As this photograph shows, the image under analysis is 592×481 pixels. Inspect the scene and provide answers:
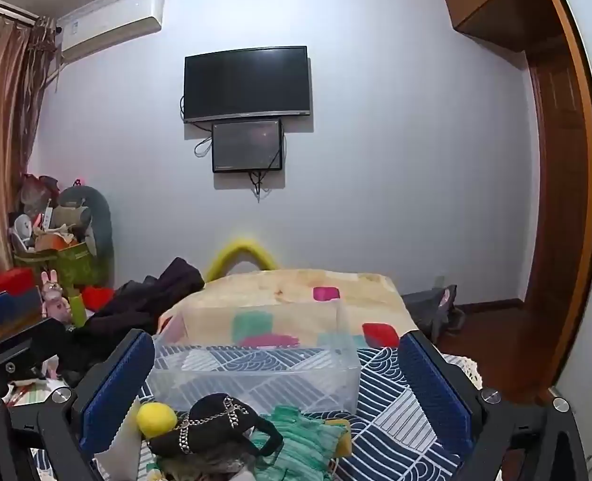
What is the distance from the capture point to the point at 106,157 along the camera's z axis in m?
1.578

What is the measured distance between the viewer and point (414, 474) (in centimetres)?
19.9

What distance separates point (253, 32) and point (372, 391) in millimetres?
1871

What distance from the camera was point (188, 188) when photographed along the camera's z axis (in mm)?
1643

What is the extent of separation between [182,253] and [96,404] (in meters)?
1.786

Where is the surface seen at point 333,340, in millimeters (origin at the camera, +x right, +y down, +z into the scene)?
(60, 155, 436)

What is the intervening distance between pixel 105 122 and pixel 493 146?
2.610 meters

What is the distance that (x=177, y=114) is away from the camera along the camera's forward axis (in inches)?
60.80

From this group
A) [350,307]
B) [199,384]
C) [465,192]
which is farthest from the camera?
[465,192]

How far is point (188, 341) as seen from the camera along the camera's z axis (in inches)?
17.06

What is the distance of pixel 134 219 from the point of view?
167.0cm

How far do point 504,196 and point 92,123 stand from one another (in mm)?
2891

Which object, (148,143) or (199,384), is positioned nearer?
(199,384)

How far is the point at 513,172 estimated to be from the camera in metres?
1.624

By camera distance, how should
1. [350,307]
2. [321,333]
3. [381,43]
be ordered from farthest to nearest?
[381,43], [350,307], [321,333]

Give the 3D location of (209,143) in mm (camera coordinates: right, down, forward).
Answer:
(-499, -570, 1591)

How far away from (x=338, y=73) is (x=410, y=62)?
0.493 m

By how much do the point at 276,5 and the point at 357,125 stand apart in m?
0.955

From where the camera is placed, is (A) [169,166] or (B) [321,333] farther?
(A) [169,166]

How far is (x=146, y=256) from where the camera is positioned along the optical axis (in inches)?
67.78

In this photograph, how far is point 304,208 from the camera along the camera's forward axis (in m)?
1.680

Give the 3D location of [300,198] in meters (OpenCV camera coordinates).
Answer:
(0.028, -0.242, 1.667)

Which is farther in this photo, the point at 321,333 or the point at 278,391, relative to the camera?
the point at 321,333
